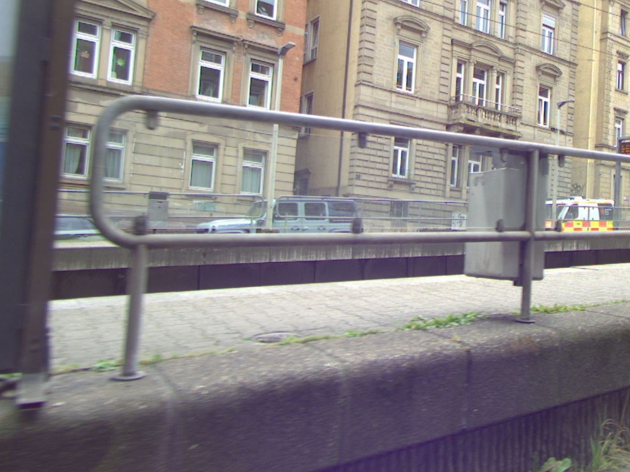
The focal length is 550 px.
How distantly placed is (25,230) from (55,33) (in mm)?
569

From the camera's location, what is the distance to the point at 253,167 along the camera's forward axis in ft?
72.3

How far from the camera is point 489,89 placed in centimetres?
2711

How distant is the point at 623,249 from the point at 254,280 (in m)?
12.5

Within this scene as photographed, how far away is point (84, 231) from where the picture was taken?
1.84m

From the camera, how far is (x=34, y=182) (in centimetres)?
172

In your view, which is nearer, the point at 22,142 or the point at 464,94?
the point at 22,142

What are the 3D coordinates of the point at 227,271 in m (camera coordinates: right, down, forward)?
(-1.63, 0.64, 10.91)

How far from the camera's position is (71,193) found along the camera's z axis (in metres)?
1.80

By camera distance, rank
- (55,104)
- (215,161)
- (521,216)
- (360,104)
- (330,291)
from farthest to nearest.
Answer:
(360,104), (215,161), (330,291), (521,216), (55,104)

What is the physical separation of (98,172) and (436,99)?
83.0ft

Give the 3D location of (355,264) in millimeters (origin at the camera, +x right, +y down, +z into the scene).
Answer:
(929, 587, 12150)

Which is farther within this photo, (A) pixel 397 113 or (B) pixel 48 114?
(A) pixel 397 113

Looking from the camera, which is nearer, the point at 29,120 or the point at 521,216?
the point at 29,120

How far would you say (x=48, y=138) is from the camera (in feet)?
5.46

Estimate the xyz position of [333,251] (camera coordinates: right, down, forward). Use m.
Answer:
(0.41, 0.29, 11.07)

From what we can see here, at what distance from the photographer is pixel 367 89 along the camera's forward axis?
934 inches

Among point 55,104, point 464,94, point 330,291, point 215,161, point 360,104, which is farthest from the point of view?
point 464,94

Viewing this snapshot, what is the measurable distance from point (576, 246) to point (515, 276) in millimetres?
14527

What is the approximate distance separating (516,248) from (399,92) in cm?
2294

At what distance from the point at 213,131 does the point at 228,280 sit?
36.8ft

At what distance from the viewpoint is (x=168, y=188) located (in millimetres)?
20292

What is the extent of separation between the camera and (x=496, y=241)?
272cm
